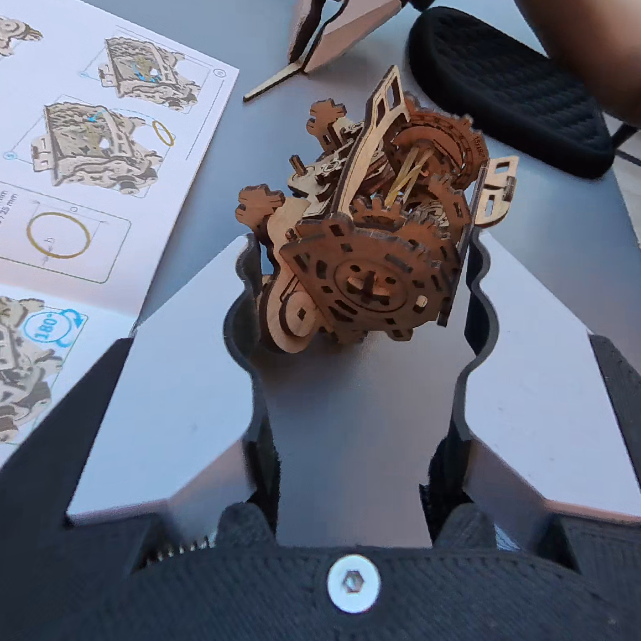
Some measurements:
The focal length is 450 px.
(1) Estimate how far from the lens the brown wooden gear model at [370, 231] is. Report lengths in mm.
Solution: 121 mm
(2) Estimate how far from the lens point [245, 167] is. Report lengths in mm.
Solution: 206 mm
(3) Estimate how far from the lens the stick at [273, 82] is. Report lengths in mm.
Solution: 238 mm
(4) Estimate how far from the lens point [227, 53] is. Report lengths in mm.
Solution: 235 mm
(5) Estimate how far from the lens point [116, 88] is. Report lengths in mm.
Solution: 197 mm
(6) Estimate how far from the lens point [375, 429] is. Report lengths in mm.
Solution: 174 mm
